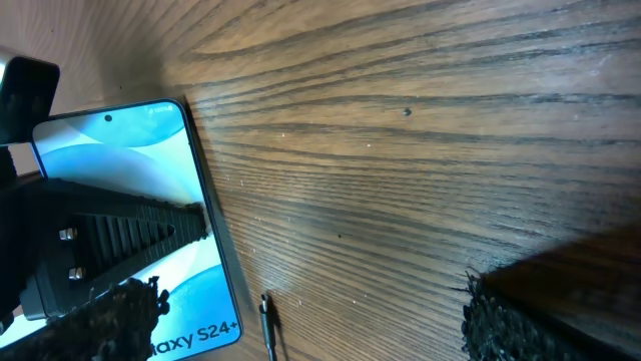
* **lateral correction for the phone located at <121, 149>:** left
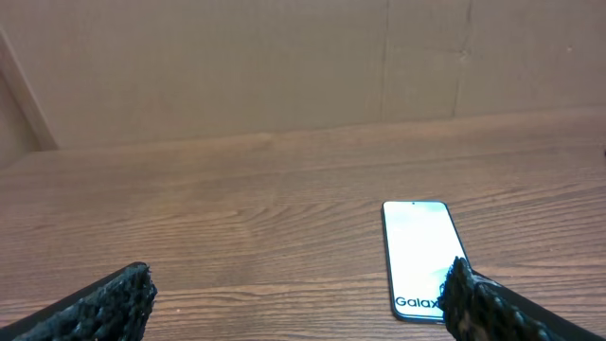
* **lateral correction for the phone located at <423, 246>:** right
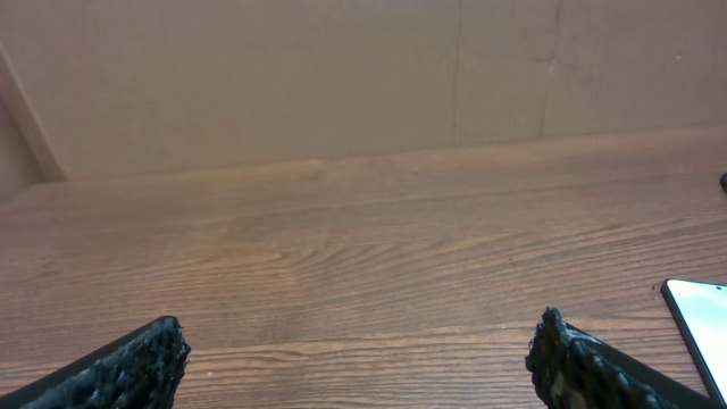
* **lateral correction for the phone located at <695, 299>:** right
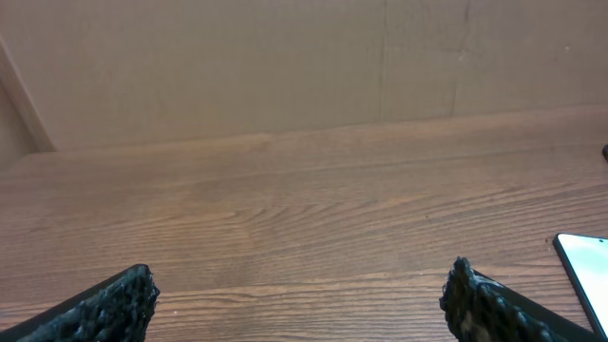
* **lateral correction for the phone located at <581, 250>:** right
